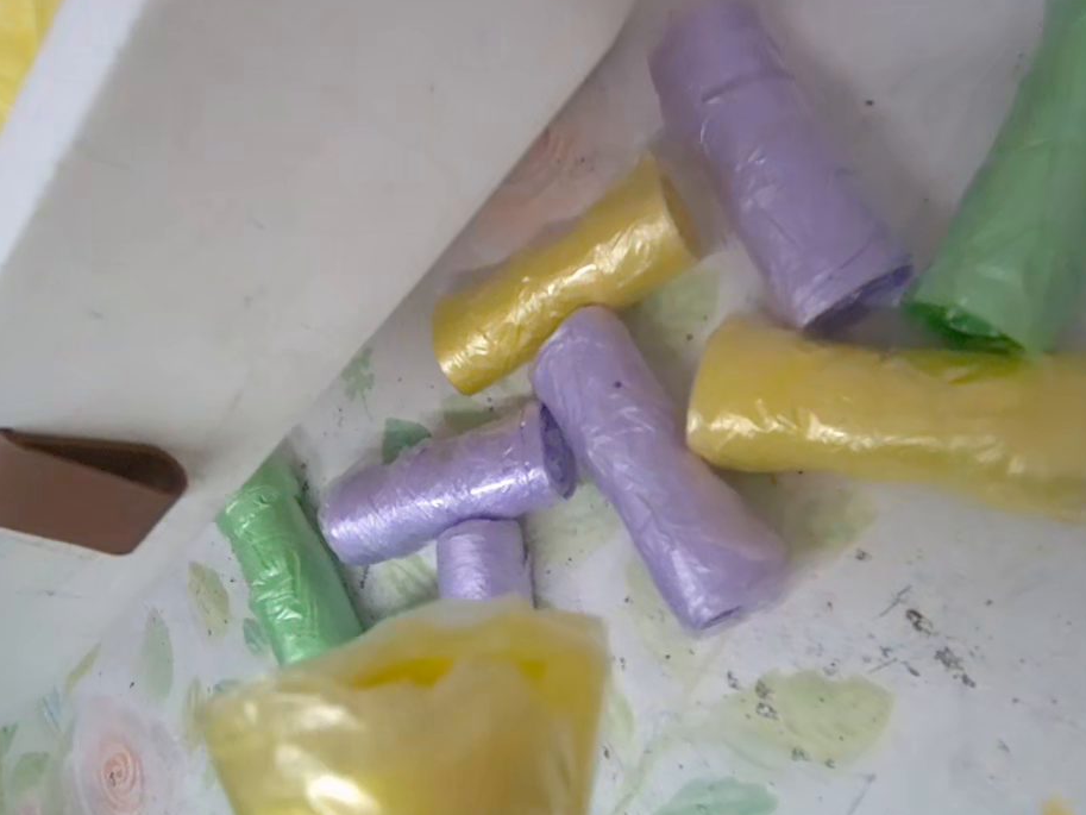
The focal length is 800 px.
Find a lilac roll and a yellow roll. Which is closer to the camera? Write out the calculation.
Lilac roll: pixel (714, 556), depth ≈ 24.3 cm
Yellow roll: pixel (991, 426), depth ≈ 20.8 cm
Depths: 20.8 < 24.3
Closer: yellow roll
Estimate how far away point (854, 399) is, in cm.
22.5
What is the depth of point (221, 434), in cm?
16.7
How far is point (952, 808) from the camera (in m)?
0.23
